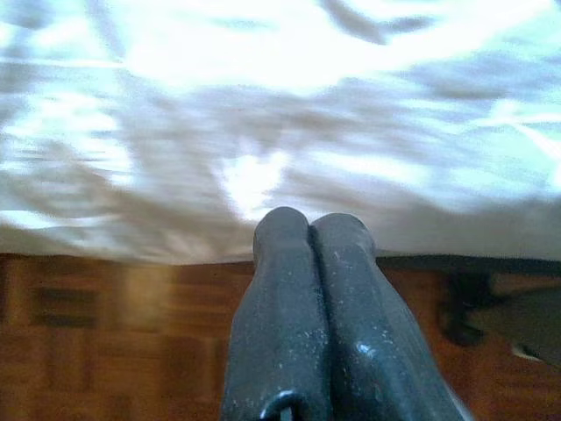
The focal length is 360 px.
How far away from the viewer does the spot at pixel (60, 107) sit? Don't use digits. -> Twenty centimetres.
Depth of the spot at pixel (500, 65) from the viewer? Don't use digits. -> Nineteen centimetres.
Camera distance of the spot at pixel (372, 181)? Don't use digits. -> Twenty centimetres.
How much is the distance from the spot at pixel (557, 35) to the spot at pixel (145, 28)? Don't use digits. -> Twenty-two centimetres.
